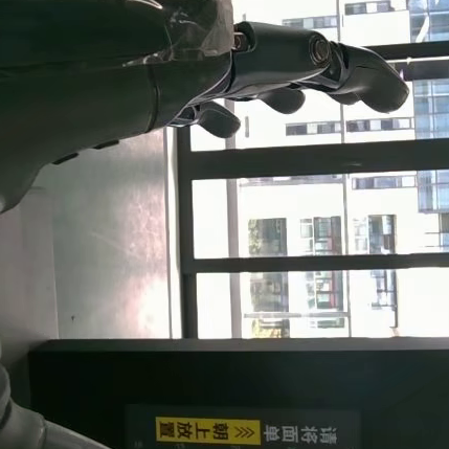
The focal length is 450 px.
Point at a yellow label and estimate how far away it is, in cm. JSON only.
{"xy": [242, 433], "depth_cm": 35.2}
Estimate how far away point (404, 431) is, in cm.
33.6
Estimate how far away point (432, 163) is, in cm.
185.5
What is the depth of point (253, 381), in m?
0.354
